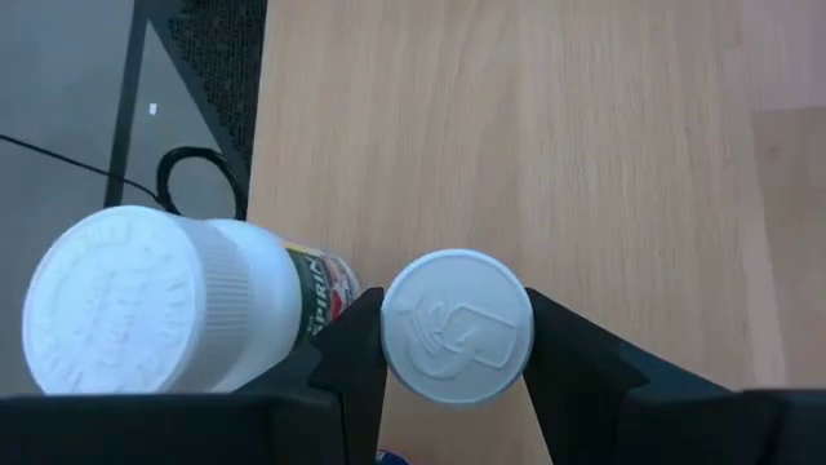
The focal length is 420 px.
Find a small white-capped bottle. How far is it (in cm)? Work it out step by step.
Location: (454, 327)
Edges: (457, 249), (457, 403)
Span in pixels = 403 - 249 = 154 px
Actual span: about 3.3 cm
Depth = focal length * actual span / span in pixels = 420 * 3.3 / 154 = 9.0 cm
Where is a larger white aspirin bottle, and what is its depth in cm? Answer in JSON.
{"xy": [129, 300], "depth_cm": 7.7}
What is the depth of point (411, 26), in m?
0.188
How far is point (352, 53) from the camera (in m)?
0.191
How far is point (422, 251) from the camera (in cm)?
16.8
